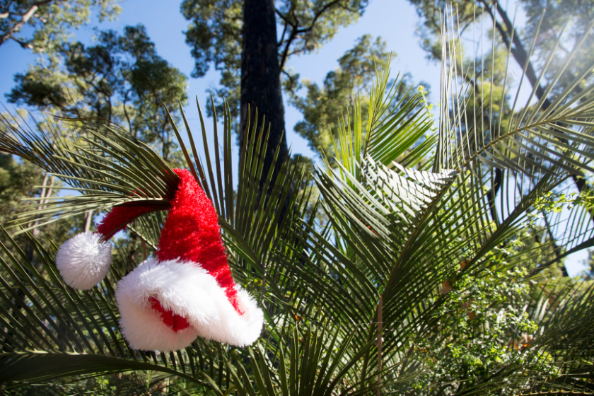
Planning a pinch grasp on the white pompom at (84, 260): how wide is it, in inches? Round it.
4 inches wide.

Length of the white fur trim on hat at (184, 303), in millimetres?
Around 232 millimetres long.

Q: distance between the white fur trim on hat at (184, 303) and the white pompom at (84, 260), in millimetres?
It's about 254 millimetres.

